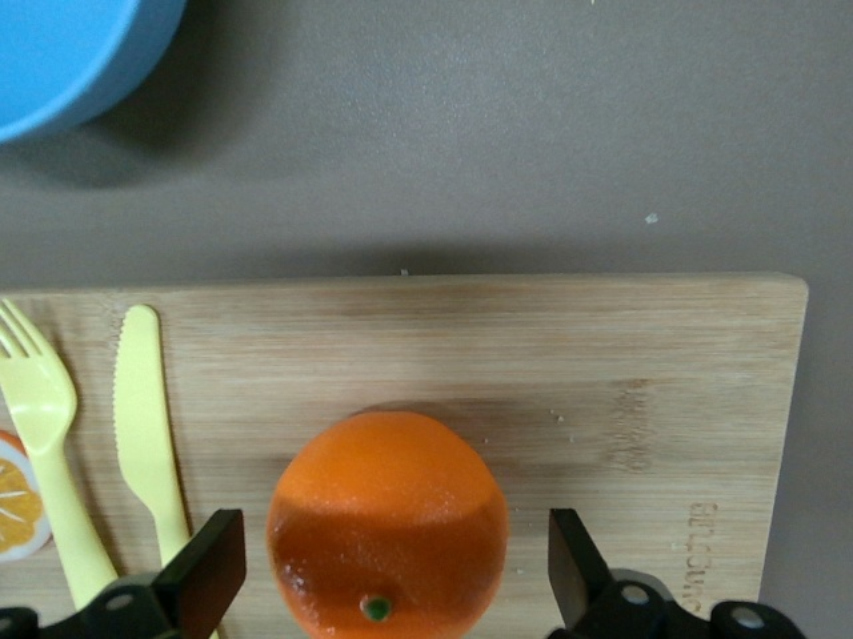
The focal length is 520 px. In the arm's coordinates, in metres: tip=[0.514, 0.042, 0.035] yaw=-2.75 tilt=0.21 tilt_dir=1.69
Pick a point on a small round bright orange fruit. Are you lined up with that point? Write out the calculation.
Small round bright orange fruit: pixel (385, 518)
Going straight down, the gripper lands at: (398, 520)
Error right in the picture ≈ 0.000 m
Error up in the picture ≈ 0.015 m
Picture right, in the arm's axes = (cos(yaw), sin(yaw)) = (cos(-2.75), sin(-2.75)) = (-0.924, -0.382)
Picture up, in the arm's axes = (-sin(yaw), cos(yaw)) = (0.382, -0.924)
Move = error right × picture right + error up × picture up = 0.000 × (-0.924, -0.382) + 0.015 × (0.382, -0.924) = (0.006, -0.014) m
Goal = tip + move = (0.514, 0.042) + (0.006, -0.014) = (0.520, 0.028) m
Length of the move = √(0.006² + (-0.014)²) = 0.015 m
Lined up (within 0.02 m)? 0.015 < 0.02, so yes
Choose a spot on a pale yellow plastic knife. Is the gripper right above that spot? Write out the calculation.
Pale yellow plastic knife: pixel (147, 426)
Going straight down, the gripper lands at: (398, 520)
Error right in the picture ≈ -0.095 m
Error up in the picture ≈ 0.019 m
Picture right, in the arm's axes = (cos(yaw), sin(yaw)) = (cos(-2.75), sin(-2.75)) = (-0.924, -0.382)
Picture up, in the arm's axes = (-sin(yaw), cos(yaw)) = (0.382, -0.924)
Move = error right × picture right + error up × picture up = -0.095 × (-0.924, -0.382) + 0.019 × (0.382, -0.924) = (0.095, 0.019) m
Goal = tip + move = (0.514, 0.042) + (0.095, 0.019) = (0.609, 0.061) m
Length of the move = √(0.095² + 0.019²) = 0.097 m
Lined up (within 0.02 m)? 0.097 ≥ 0.02, so no
